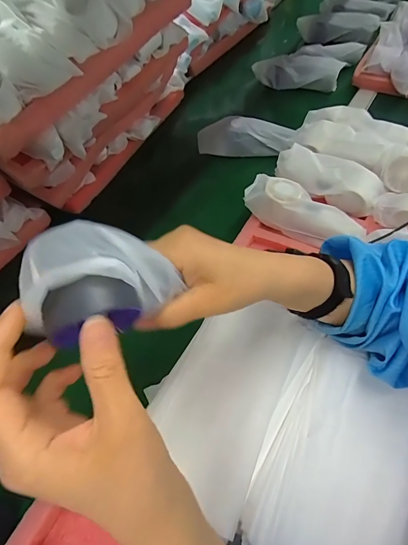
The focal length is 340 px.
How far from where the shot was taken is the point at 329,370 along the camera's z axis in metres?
0.38

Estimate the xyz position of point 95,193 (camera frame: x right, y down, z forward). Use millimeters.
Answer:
(-202, -148, 650)

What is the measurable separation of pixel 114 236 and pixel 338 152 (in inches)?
18.13

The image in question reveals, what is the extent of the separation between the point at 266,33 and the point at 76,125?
2.632ft

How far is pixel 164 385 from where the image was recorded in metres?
0.39

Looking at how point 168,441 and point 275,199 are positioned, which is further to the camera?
point 275,199

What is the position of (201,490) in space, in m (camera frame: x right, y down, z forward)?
(-0.002, 0.211, 0.323)

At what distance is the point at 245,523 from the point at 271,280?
23.3 centimetres

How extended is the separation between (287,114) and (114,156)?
49.1 cm

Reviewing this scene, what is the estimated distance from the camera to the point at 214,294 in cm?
25.1

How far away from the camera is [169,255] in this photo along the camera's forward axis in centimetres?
24.3

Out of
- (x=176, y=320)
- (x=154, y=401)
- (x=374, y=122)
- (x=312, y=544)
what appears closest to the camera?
(x=176, y=320)

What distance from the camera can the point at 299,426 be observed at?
1.159ft

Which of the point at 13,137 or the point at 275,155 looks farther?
the point at 275,155

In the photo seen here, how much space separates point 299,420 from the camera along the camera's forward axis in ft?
1.17

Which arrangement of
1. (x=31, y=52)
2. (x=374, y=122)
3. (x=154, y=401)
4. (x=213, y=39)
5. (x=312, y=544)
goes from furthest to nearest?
1. (x=213, y=39)
2. (x=374, y=122)
3. (x=31, y=52)
4. (x=154, y=401)
5. (x=312, y=544)

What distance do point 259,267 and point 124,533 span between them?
180 mm

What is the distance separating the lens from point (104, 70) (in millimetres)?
521

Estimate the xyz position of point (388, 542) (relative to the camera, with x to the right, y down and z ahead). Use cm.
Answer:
(16.5, 24.1, 28.8)

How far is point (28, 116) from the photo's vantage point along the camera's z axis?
0.48 m

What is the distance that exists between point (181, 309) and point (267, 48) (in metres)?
1.10

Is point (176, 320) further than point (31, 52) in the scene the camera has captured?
No

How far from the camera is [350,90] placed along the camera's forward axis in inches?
30.61
